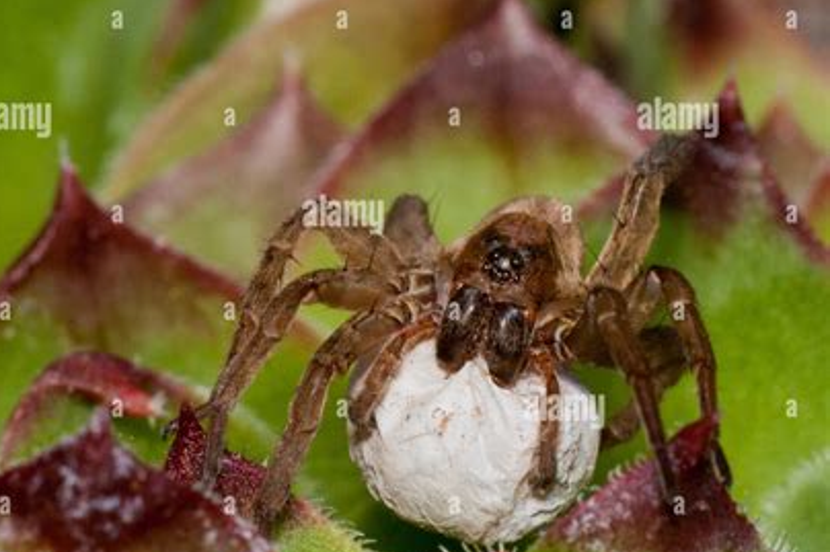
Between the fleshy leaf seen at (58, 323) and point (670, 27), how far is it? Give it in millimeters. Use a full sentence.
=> A straight line from point (670, 27) to the fleshy leaf seen at (58, 323) would be 31 mm long.
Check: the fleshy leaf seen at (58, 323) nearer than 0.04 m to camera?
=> No
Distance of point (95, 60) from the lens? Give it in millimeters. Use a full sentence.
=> Point (95, 60) sits 94 mm from the camera.
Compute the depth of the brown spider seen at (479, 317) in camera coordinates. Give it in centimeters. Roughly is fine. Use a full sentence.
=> The camera sees the brown spider seen at (479, 317) at a depth of 8 cm.
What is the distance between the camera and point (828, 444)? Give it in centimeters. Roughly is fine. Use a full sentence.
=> Looking through the camera, point (828, 444) is about 7 cm away.
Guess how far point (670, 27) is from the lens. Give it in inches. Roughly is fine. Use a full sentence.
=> The estimated depth of point (670, 27) from the camera is 4 in.
